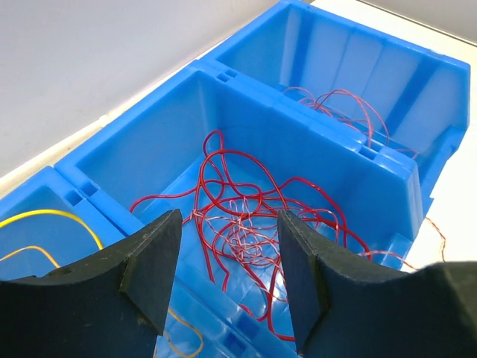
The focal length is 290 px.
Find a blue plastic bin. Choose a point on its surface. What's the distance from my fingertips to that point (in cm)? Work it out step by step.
Where the fingertips would meet: at (229, 215), depth ≈ 14.9 cm
Blue plastic bin: at (299, 45), depth ≈ 35.5 cm
Forward = object depth - fingertip depth = 35.5 - 14.9 = 20.6 cm
Right of the fingertips ≈ 7.8 cm
Down from the fingertips ≈ -18.5 cm
Straight-line distance = √(forward² + right² + down²) = √(20.6² + 7.8² + (-18.5)²) = 28.8 cm
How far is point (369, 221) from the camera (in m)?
0.250
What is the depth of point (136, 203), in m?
0.285
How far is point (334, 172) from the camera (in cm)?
23.8
